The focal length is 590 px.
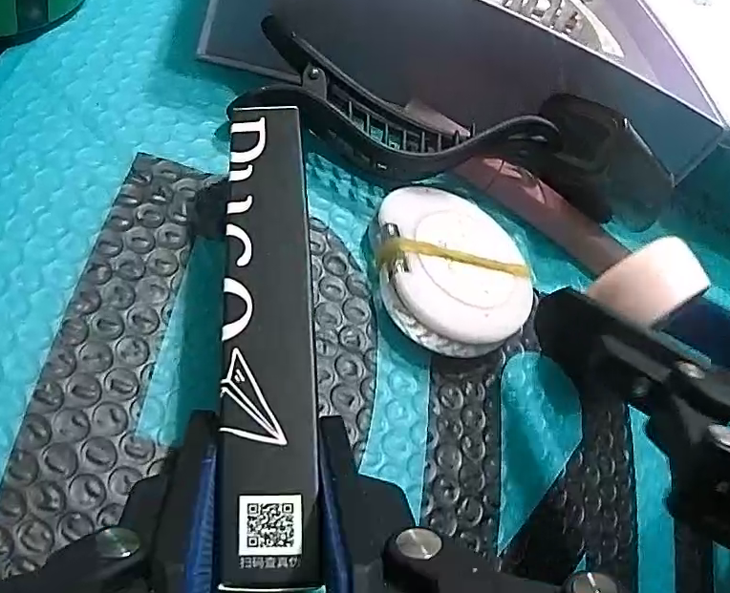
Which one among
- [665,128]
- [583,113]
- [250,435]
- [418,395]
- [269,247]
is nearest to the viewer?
[250,435]

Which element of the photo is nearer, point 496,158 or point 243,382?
point 243,382

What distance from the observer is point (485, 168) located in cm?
20.2

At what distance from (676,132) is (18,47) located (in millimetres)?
265

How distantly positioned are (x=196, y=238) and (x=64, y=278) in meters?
0.037

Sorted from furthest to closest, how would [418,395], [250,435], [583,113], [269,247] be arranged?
1. [583,113]
2. [418,395]
3. [269,247]
4. [250,435]

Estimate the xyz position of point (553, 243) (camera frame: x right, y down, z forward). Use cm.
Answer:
(7.2, -2.0, 21.4)

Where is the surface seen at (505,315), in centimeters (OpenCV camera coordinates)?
(4.0, 0.6, 16.5)

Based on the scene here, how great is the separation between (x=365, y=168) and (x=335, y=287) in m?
0.045

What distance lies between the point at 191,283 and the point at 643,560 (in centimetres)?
16.2

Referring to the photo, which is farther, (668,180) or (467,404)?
(668,180)

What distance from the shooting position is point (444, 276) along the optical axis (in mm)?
162

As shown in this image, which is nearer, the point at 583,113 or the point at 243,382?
the point at 243,382

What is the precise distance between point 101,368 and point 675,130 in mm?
240

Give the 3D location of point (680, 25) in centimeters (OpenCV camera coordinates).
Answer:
(18.0, -14.3, 26.4)

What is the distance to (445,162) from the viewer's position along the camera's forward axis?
7.15 inches

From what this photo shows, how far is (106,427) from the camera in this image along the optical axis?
4.53 inches

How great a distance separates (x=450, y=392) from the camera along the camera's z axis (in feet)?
0.524

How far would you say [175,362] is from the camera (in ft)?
0.427

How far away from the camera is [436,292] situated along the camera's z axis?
15.8cm

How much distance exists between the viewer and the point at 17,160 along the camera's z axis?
140 mm

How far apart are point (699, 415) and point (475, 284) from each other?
0.243 feet

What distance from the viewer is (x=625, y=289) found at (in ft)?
0.494
